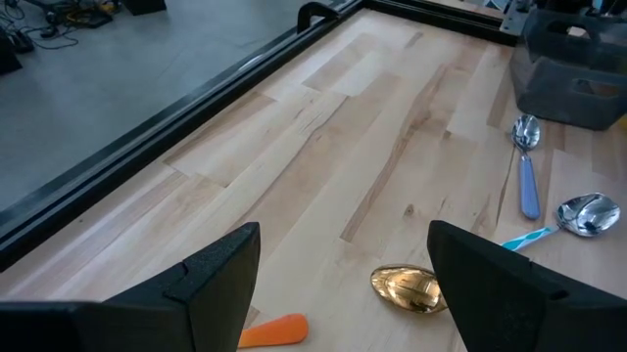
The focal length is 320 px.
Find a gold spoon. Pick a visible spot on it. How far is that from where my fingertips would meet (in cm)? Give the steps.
Where the fingertips would meet: at (345, 234), depth ≈ 11.0 cm
Gold spoon: at (404, 283), depth ≈ 27.2 cm
Forward = object depth − fingertip depth = 27.2 − 11.0 = 16.2 cm
Right of the fingertips ≈ 6.5 cm
Down from the fingertips ≈ 7.0 cm
Total distance = √(forward² + right² + down²) = √(16.2² + 6.5² + 7.0²) = 18.8 cm
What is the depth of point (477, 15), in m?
0.66
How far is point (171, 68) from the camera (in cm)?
223.7
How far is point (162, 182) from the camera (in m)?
0.35
